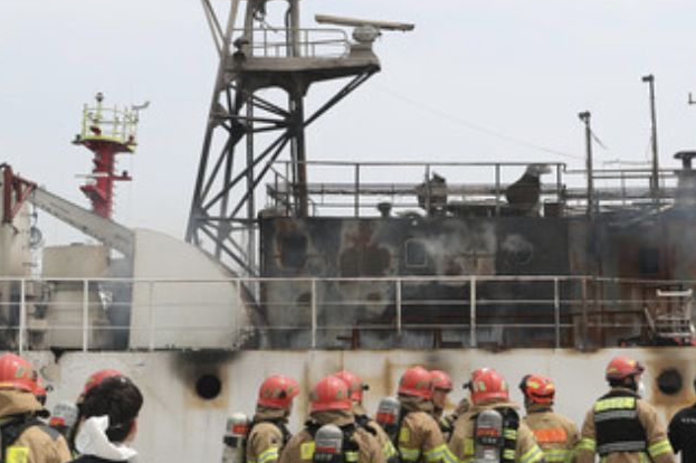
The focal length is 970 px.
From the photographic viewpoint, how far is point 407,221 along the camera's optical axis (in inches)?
609

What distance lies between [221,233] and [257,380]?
5548mm

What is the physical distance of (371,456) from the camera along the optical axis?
606 cm

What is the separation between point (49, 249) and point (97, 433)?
43.2 ft

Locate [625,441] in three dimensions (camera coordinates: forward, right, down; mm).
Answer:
(7318, 2148, 1626)

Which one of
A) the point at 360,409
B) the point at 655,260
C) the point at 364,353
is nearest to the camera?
the point at 360,409

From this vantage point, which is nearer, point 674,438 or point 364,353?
point 674,438

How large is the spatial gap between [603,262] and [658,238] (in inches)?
39.5

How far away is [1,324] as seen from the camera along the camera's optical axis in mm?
15194

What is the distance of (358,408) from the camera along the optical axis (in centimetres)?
779

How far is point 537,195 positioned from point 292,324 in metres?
4.63

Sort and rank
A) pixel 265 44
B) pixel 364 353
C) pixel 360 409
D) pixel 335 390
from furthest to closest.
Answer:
pixel 265 44
pixel 364 353
pixel 360 409
pixel 335 390

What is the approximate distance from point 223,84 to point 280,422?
40.1ft

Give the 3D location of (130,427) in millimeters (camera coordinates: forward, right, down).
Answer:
(3707, -813, 738)

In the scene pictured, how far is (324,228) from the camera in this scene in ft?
51.1

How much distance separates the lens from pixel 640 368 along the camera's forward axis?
7493mm

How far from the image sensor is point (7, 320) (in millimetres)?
15254

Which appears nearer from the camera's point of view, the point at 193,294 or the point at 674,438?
the point at 674,438

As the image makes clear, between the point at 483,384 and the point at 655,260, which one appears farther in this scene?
the point at 655,260

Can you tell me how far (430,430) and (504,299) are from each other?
8362mm

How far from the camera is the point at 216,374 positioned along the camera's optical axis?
44.1 feet

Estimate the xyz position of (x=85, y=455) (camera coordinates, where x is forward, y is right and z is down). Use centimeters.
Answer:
(367, -97, 83)

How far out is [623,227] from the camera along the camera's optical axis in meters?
15.6
